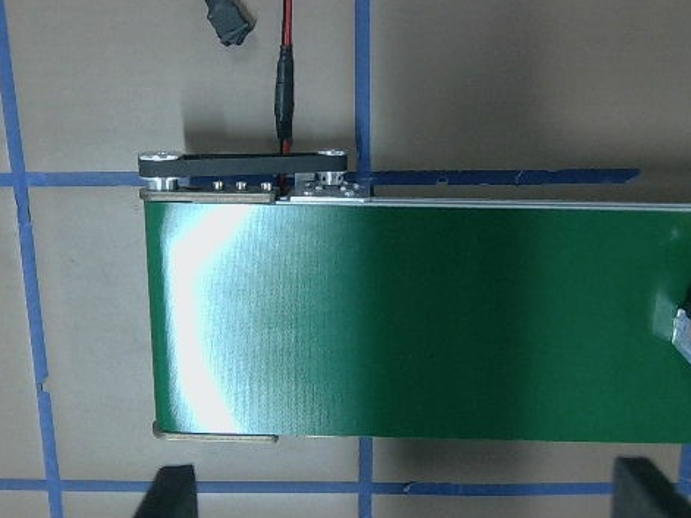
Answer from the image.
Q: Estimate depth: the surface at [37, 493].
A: 53.8 cm
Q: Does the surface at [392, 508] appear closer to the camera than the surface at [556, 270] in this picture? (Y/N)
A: N
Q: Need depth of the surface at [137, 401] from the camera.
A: 51.4 cm
